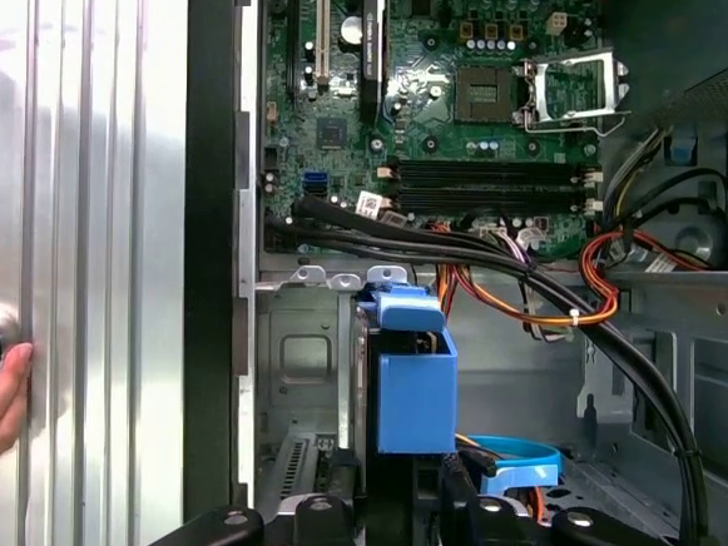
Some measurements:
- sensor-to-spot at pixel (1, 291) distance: 364 millimetres
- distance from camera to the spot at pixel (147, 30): 370 millimetres
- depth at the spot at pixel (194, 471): 196 millimetres
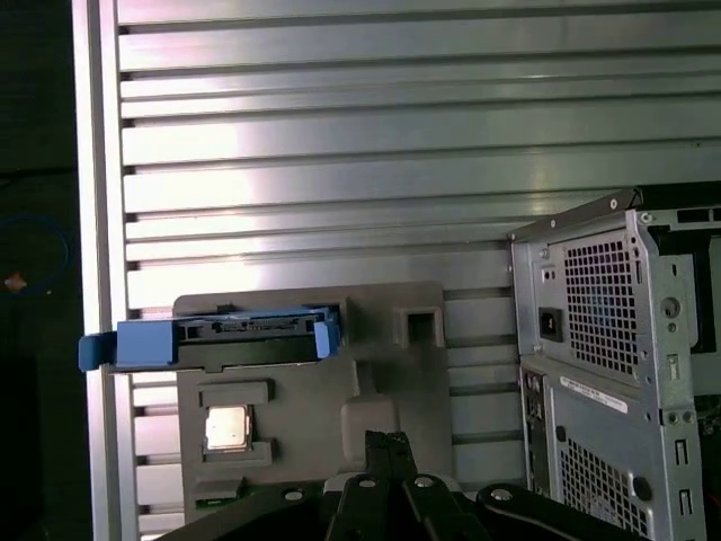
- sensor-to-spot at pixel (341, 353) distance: 360 millimetres
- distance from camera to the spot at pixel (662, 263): 199 millimetres
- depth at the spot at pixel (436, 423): 360 millimetres
